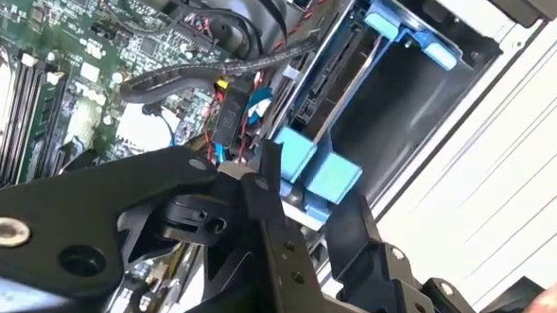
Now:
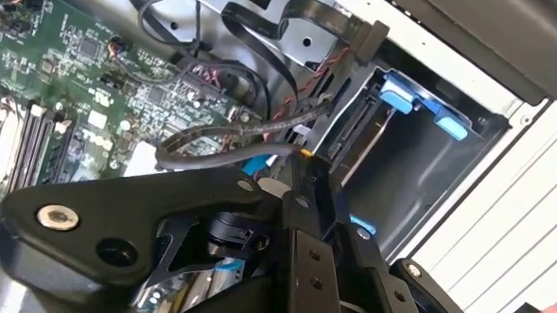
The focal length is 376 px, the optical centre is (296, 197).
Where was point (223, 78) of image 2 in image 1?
[216, 27]
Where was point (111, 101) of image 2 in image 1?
[103, 53]
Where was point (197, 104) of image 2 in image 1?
[189, 56]
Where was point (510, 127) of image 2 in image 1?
[501, 52]
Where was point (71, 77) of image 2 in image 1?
[62, 26]
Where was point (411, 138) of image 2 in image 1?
[406, 86]
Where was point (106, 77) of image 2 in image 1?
[97, 26]
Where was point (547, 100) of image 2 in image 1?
[541, 21]
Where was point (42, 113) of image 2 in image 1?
[33, 63]
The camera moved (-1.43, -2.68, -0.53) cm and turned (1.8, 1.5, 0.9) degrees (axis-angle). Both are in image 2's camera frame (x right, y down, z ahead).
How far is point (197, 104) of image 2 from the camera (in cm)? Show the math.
In image 1: (189, 56)
Lens distortion: small
With the camera's turn undone = (189, 56) rotated by (-1.8, -1.5, -0.9) degrees = (177, 70)
Parallax in y = 70 − 104 = -34 px
Pixels from centre = 70 − 197 = -127 px
Depth = (focal length × move down − pixels from centre × move ahead) ÷ parallax = (376 × (-2.68) − (-127) × (-0.53)) ÷ (-34) = (-1007.68 − 67.31) ÷ (-34) = -1074.99 ÷ (-34) = 31.6 cm
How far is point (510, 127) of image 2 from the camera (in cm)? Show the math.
In image 1: (501, 52)
Lens distortion: small
With the camera's turn undone = (501, 52) rotated by (-1.8, -1.5, -0.9) degrees = (484, 64)
Parallax in y = 64 − 127 = -63 px
Pixels from centre = 64 − 197 = -133 px
Depth = (focal length × move down − pixels from centre × move ahead) ÷ parallax = (376 × (-2.68) − (-133) × (-0.53)) ÷ (-63) = (-1007.68 − 70.49) ÷ (-63) = -1078.17 ÷ (-63) = 17.1 cm
